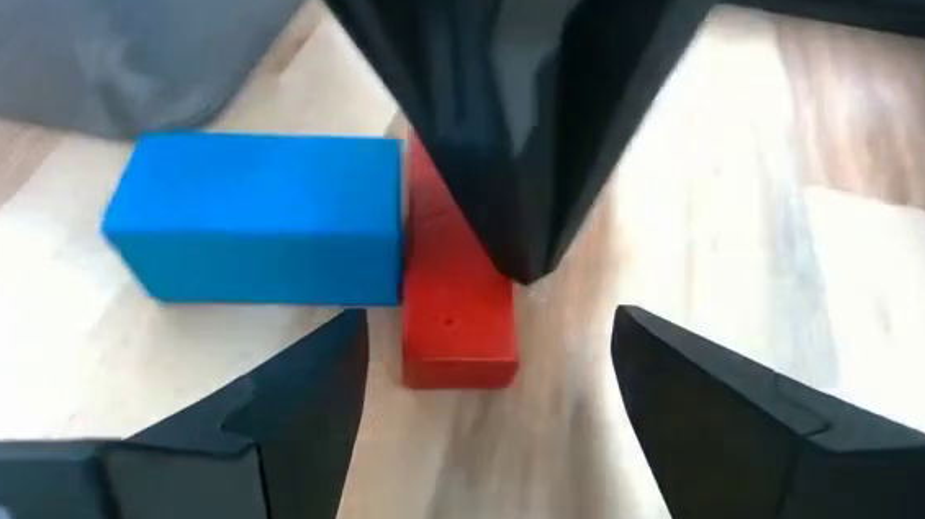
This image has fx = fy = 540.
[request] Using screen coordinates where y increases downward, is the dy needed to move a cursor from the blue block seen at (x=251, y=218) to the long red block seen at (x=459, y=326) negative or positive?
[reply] positive
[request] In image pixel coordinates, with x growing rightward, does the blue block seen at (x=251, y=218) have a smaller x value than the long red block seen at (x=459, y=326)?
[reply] yes
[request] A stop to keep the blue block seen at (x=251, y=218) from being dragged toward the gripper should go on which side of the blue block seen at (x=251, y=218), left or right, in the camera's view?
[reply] right
